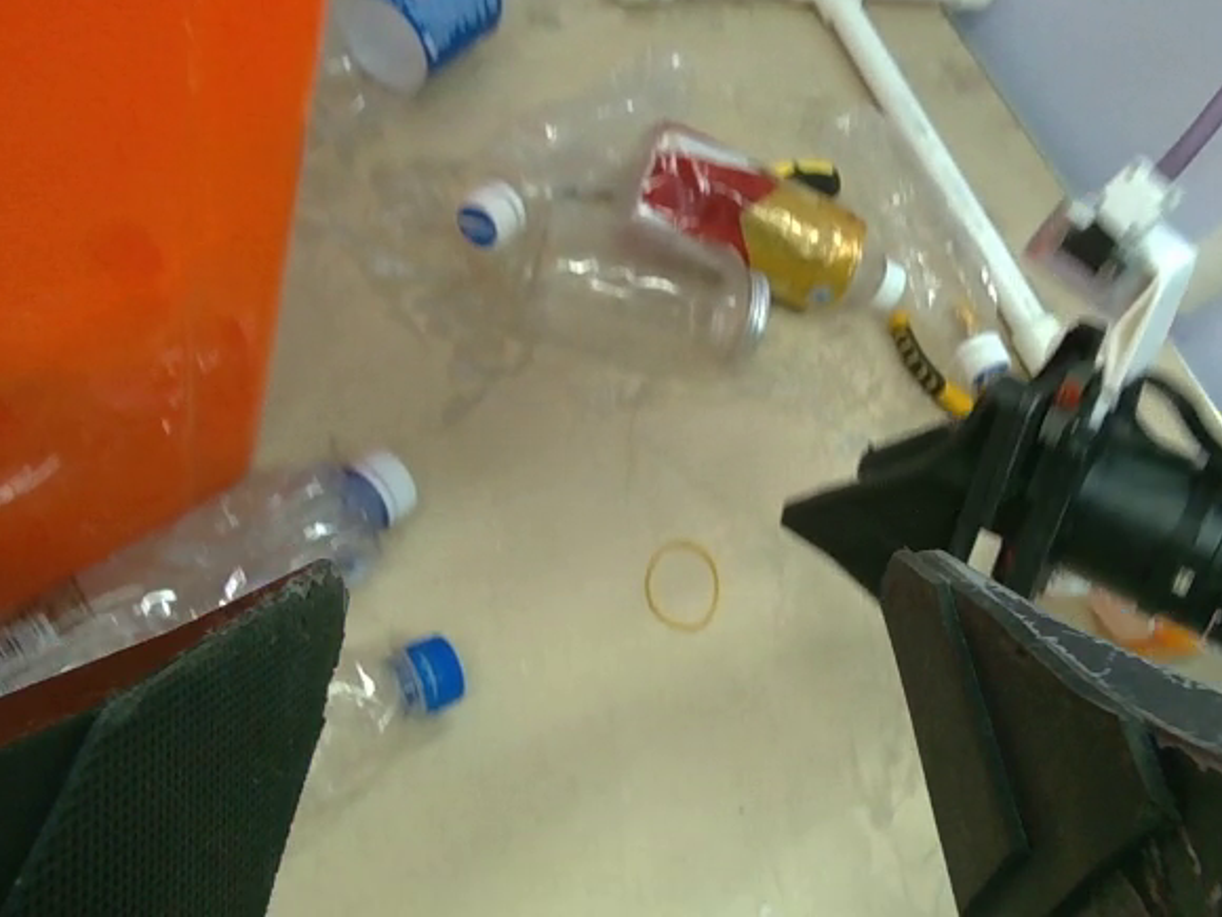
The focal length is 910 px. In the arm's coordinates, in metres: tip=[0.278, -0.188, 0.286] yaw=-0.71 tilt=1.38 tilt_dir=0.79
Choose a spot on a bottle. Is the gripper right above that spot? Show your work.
Bottle: at (302, 515)
Where the gripper would land: (403, 793)
Offset right in the image ≈ -0.061 m
Offset up in the image ≈ 0.100 m
Image right, in the arm's axes = (cos(yaw), sin(yaw)) = (cos(-0.71), sin(-0.71)) = (0.758, -0.652)
Image up, in the arm's axes = (-sin(yaw), cos(yaw)) = (0.652, 0.758)
Move = offset right * image right + offset up * image up = -0.061 * (0.758, -0.652) + 0.100 * (0.652, 0.758) = (0.019, 0.116) m
New position = tip + move = (0.278, -0.188) + (0.019, 0.116) = (0.297, -0.072) m
Distance to move = sqrt(0.019^2 + 0.116^2) = 0.118 m
Lined up (within 0.02 m)? 0.118 >= 0.02, so no
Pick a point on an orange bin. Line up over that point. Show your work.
Orange bin: at (43, 62)
Where the gripper would land: (403, 793)
Offset right in the image ≈ -0.110 m
Offset up in the image ≈ 0.078 m
Image right, in the arm's axes = (cos(yaw), sin(yaw)) = (cos(-0.71), sin(-0.71)) = (0.758, -0.652)
Image up, in the arm's axes = (-sin(yaw), cos(yaw)) = (0.652, 0.758)
Move = offset right * image right + offset up * image up = -0.110 * (0.758, -0.652) + 0.078 * (0.652, 0.758) = (-0.033, 0.131) m
New position = tip + move = (0.278, -0.188) + (-0.033, 0.131) = (0.245, -0.057) m
Distance to move = sqrt((-0.033)^2 + 0.131^2) = 0.135 m
Already lined up (within 0.02 m)? 0.135 >= 0.02, so no
